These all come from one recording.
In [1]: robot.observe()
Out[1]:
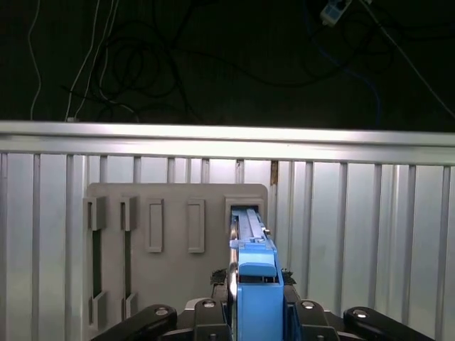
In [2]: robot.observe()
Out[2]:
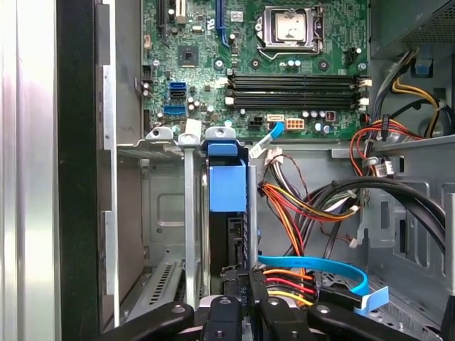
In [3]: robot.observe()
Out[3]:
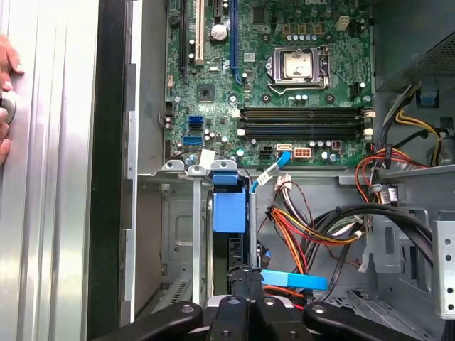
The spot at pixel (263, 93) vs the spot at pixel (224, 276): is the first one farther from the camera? yes
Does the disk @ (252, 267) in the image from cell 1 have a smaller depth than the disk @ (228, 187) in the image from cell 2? yes
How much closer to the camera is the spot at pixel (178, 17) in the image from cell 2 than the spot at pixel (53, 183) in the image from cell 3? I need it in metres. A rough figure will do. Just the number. 0.07
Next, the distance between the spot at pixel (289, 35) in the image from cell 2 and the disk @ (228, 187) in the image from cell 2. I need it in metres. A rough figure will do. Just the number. 0.22
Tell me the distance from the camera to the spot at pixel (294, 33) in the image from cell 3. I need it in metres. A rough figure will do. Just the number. 0.34
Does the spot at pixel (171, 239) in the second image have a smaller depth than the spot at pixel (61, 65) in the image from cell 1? yes
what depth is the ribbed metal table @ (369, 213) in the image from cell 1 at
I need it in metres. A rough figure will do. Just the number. 0.32
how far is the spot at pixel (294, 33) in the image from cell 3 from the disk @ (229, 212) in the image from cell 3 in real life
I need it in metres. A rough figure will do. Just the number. 0.26
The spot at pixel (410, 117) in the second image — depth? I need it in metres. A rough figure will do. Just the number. 0.32
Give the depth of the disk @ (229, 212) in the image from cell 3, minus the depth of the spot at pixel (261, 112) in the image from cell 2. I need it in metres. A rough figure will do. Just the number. -0.11
